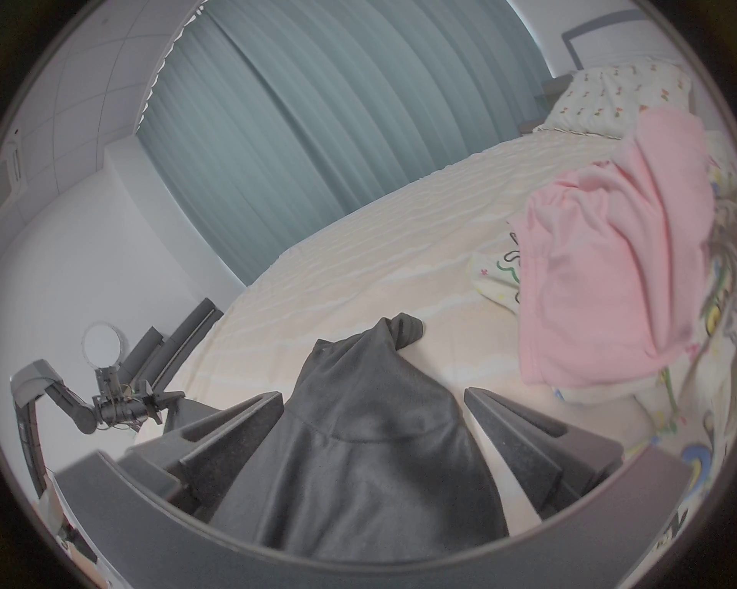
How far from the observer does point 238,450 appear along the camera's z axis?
0.167 feet

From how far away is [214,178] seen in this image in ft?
4.48

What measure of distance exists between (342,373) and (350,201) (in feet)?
4.56

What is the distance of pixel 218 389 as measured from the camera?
31.7 centimetres

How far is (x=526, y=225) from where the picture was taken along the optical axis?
141 millimetres

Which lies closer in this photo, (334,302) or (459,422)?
(459,422)

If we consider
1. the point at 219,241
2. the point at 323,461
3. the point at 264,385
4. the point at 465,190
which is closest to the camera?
the point at 323,461

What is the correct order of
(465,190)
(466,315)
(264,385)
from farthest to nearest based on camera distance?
(465,190), (264,385), (466,315)

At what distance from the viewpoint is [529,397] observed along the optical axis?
94mm

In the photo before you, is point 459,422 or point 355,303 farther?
point 355,303

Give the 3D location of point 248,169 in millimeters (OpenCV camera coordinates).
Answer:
(-970, -1014, 1299)

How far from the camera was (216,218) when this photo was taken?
5.426 feet

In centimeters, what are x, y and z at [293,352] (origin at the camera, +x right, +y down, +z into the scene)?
(-11.1, 8.6, 27.8)

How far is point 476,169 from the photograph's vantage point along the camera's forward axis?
51.6 centimetres

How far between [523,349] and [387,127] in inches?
53.09

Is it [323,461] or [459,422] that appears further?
[323,461]

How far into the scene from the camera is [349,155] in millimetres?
1130

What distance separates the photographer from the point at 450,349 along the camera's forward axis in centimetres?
15.5

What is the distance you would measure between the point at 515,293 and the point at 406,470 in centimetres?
14.5

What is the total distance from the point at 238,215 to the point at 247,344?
1764 millimetres

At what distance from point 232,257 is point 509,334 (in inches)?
99.43

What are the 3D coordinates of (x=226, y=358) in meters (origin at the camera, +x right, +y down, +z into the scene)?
(-0.352, 0.159, 0.416)

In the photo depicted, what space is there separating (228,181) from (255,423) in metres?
2.06
